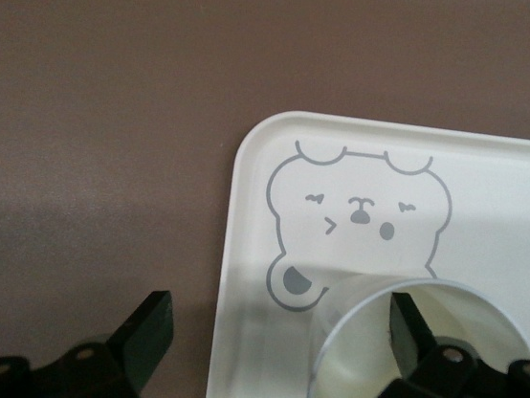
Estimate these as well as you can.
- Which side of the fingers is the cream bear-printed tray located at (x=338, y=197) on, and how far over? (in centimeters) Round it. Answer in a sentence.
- I need to move sideways to line up with the cream bear-printed tray located at (x=338, y=197), and the move is 3 cm right.
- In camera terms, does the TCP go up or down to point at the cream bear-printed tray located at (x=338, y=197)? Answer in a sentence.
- In the gripper's camera frame, the direction toward the cream bear-printed tray located at (x=338, y=197) is up.
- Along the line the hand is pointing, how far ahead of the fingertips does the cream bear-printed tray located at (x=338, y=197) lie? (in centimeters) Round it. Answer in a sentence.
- Depth-wise, along the approach, the cream bear-printed tray located at (x=338, y=197) lies in front of the fingers by 4 cm.
